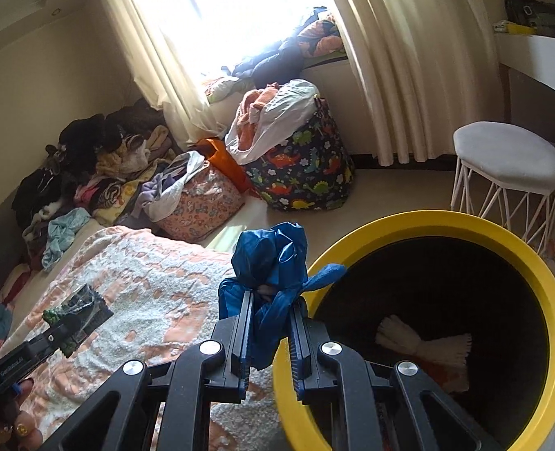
Work out how far the point at (428,391) is from the camera's viewpoint. Tell me briefly.
Around 5.1 cm.
Is the point at (431,311) nearer the camera than the point at (208,219), or is it the reverse? Tell me briefly.
The point at (431,311) is nearer.
Where along the depth axis is the point at (205,265), counting from the camera? Tell me briefly.
It's 36.0 cm away.
checking depth order, the point at (363,121) or the point at (274,138) nearer the camera? Tell me briefly.
Looks like the point at (274,138).
In this picture, how far from the camera is the point at (356,68)? Tell me briefly.
Roughly 88.0 cm.
How much distance lies between the point at (274,138) and the point at (208,219), point to point? Tell me briefly.
About 65.5 cm, straight-line.
